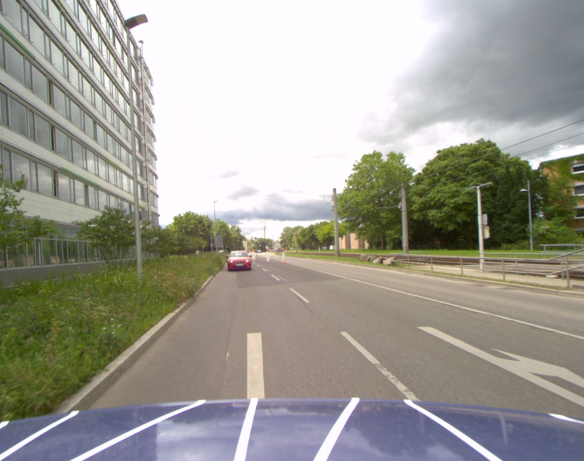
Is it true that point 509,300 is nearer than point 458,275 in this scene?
Yes

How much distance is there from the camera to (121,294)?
22.0 ft

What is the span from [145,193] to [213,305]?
37742 mm

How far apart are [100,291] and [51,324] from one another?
3.62 m

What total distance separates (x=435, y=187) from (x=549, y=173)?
38.9 feet

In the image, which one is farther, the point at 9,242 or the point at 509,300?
the point at 509,300

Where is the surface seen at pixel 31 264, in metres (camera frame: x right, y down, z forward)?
(-15.90, 2.06, 16.14)

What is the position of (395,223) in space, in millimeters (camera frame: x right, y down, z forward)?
(16486, -899, 51847)

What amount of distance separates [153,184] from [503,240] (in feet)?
158

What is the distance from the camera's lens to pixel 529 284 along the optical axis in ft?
40.4

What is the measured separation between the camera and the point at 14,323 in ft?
14.4

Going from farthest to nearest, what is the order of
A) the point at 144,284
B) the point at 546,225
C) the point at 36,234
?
the point at 546,225 > the point at 36,234 > the point at 144,284

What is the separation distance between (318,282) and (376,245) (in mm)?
60368

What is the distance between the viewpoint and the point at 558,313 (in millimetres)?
7710

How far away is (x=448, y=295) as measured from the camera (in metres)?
10.4

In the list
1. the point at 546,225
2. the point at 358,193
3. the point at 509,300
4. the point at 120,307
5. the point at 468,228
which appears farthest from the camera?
the point at 358,193

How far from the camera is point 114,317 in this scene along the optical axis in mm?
5064

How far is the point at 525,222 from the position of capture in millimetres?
39207

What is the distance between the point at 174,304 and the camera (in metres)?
7.16

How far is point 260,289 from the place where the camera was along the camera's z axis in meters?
12.6

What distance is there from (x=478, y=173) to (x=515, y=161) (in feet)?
20.4

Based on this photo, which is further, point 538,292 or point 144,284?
point 538,292

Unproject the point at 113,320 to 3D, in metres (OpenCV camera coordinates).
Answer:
(-3.26, 1.63, 4.95)
